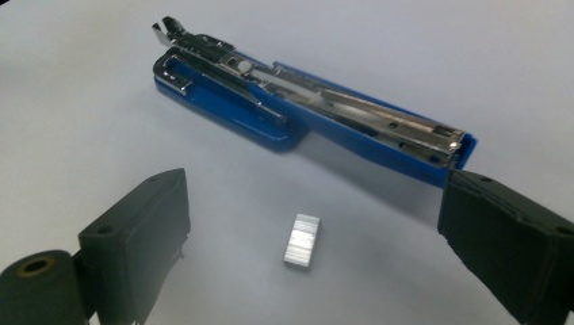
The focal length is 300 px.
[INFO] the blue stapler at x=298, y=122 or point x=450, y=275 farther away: the blue stapler at x=298, y=122
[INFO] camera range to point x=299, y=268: 13.9 cm
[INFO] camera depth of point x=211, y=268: 14.5 cm
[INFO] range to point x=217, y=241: 15.2 cm
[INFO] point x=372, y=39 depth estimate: 21.8 cm
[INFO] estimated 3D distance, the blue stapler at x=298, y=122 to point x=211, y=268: 8.8 cm
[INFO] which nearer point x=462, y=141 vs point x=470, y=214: point x=470, y=214
